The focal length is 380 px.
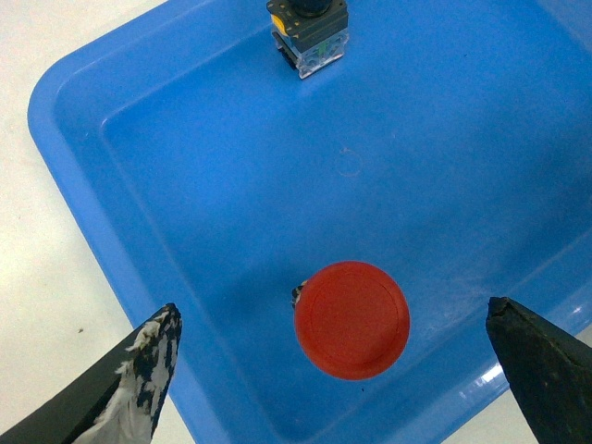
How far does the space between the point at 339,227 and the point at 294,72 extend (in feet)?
0.328

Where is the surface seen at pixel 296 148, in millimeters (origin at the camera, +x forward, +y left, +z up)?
(214, 5, 48)

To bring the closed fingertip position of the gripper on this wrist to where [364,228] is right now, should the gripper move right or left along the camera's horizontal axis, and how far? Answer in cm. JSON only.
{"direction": "right", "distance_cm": 2.3}

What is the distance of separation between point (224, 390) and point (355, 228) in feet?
0.337

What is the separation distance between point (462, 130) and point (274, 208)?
0.384 ft

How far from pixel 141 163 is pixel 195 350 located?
0.112m

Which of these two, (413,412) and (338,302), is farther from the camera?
(413,412)

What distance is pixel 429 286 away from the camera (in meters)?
0.194

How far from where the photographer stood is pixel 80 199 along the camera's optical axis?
18.0cm

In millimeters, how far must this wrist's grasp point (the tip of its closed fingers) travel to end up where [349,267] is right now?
25

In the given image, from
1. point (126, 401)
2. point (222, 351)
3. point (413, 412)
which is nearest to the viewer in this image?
point (126, 401)

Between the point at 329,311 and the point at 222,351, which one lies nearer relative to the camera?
the point at 329,311

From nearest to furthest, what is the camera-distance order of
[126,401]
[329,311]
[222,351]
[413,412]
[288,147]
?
1. [126,401]
2. [329,311]
3. [413,412]
4. [222,351]
5. [288,147]

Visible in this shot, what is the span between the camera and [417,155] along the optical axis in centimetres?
21.2

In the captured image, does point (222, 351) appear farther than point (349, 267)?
Yes

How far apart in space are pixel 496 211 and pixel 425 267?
0.051m

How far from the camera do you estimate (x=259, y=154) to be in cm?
21.4

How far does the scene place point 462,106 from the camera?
0.219 meters

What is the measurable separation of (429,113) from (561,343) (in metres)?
0.168

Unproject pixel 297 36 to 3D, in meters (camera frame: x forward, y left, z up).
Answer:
(0.189, 0.004, 0.100)

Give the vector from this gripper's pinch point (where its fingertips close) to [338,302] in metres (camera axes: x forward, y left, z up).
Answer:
(0.019, -0.002, 0.000)

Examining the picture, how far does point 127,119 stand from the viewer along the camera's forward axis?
0.724 ft

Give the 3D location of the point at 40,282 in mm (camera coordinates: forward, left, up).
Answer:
(201, 143, -27)

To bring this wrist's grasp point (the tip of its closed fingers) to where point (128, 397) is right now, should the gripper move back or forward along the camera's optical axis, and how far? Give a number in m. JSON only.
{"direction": "back", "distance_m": 0.025}

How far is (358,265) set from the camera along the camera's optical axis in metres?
0.123

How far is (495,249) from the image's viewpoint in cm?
19.8

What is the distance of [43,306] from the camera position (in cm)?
19.8
